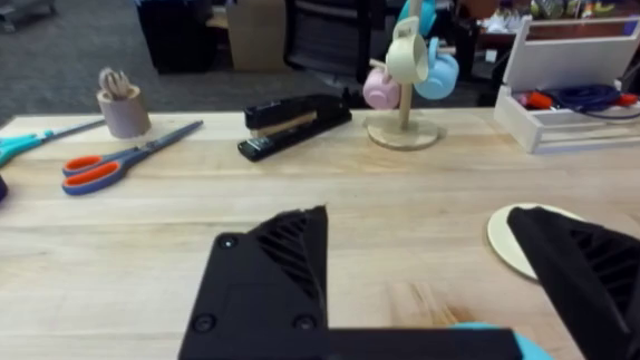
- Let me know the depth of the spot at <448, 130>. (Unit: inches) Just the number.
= 24
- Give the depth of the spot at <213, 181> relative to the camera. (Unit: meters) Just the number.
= 0.51
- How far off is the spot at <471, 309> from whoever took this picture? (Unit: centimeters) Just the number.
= 34
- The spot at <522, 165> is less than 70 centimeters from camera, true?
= Yes.
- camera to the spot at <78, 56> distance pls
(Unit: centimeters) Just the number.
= 345
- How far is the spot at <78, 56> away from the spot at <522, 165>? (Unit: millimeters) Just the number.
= 3846
